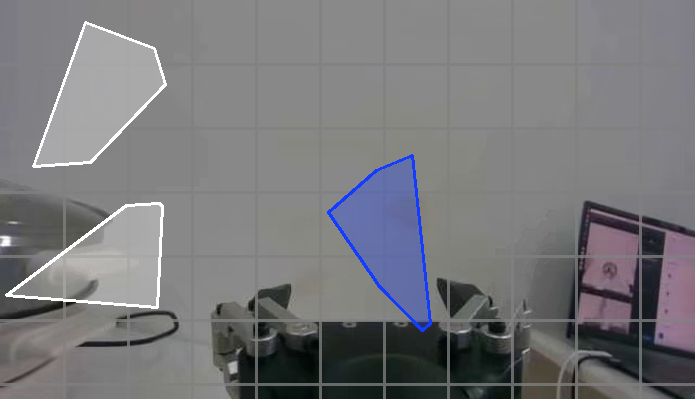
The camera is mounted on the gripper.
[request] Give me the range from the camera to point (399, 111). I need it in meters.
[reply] 0.703
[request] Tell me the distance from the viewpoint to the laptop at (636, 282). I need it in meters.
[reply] 0.673
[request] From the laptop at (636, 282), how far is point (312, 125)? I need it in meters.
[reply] 0.681
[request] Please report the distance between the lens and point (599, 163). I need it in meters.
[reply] 0.767
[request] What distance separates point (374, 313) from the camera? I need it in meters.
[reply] 0.697
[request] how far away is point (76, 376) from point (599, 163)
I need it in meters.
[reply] 0.986
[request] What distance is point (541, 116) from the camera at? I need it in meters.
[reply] 0.748
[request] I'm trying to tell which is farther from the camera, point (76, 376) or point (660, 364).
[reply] point (660, 364)
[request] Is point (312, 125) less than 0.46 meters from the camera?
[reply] no
